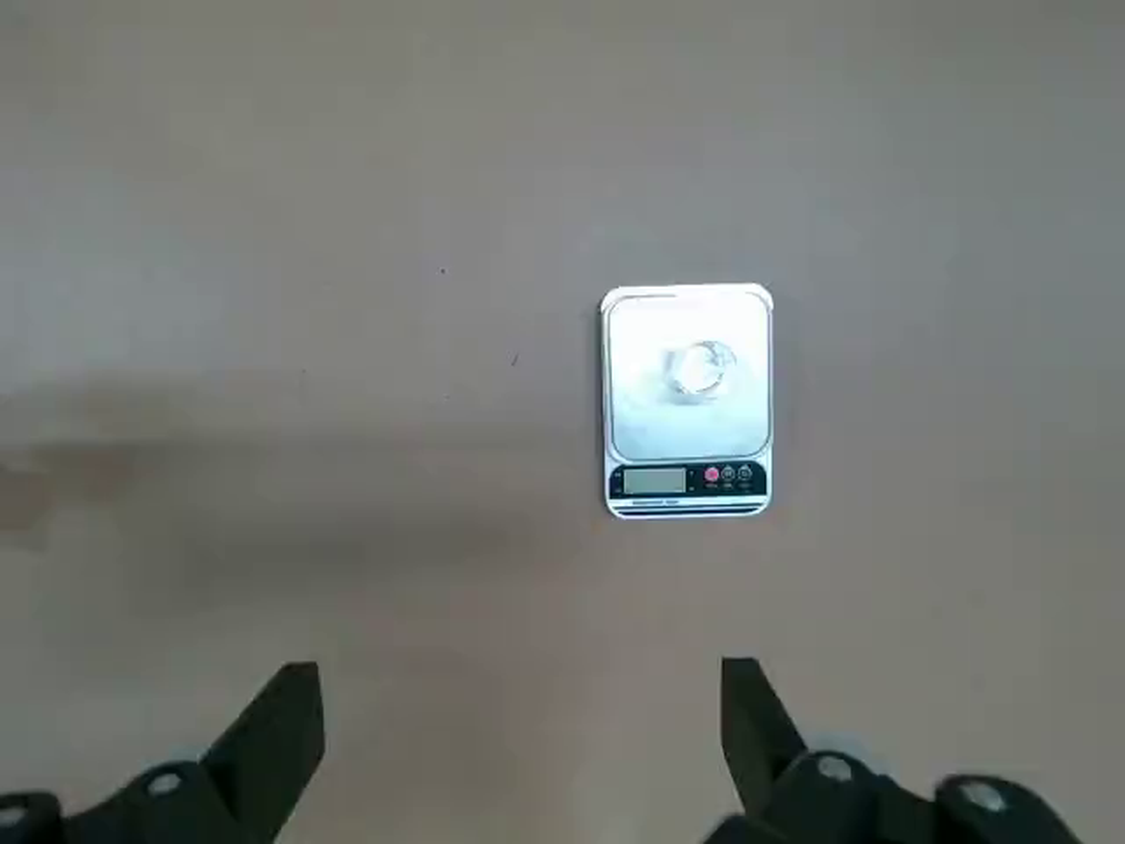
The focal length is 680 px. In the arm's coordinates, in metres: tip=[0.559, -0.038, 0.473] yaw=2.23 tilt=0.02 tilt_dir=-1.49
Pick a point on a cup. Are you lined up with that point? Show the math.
Cup: at (698, 368)
Where the gripper would land: (564, 431)
Offset right in the image ≈ 0.114 m
Offset up in the image ≈ 0.056 m
Image right, in the arm's axes = (cos(yaw), sin(yaw)) = (cos(2.23), sin(2.23)) = (-0.612, 0.790)
Image up, in the arm's axes = (-sin(yaw), cos(yaw)) = (-0.790, -0.612)
Move = offset right * image right + offset up * image up = 0.114 * (-0.612, 0.790) + 0.056 * (-0.790, -0.612) = (-0.114, 0.056) m
Target = tip + move = (0.559, -0.038) + (-0.114, 0.056) = (0.445, 0.018) m
Distance to move = sqrt((-0.114)^2 + 0.056^2) = 0.127 m
Lined up (within 0.02 m)? 0.127 >= 0.02, so no
